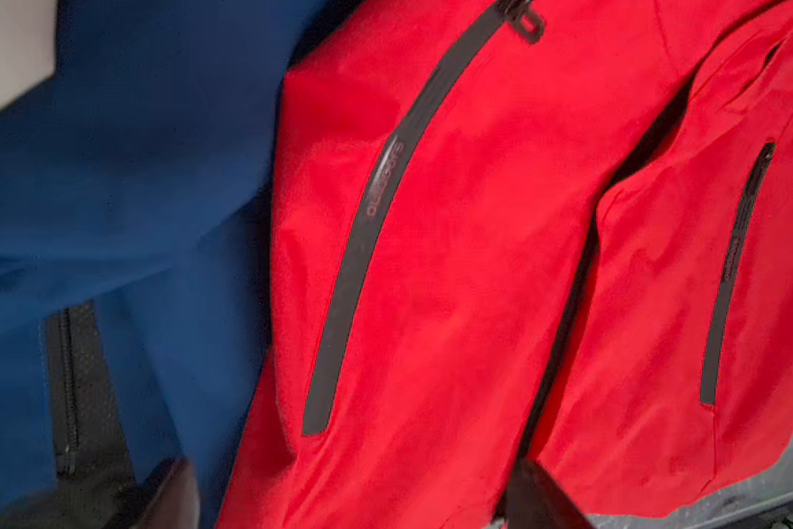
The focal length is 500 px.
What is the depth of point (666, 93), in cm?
24.0
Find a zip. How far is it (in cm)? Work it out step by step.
Pixel: (768, 151)
Edge pixels: (702, 403), (764, 144)
Span in pixels = √((764 - 702)² + (403 - 144)²) = 266 px
Actual span ≈ 17.1 cm
Depth = focal length × actual span / span in pixels = 500 × 17.1 / 266 = 32.1 cm
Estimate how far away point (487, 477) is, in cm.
28.0
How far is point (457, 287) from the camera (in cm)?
22.5
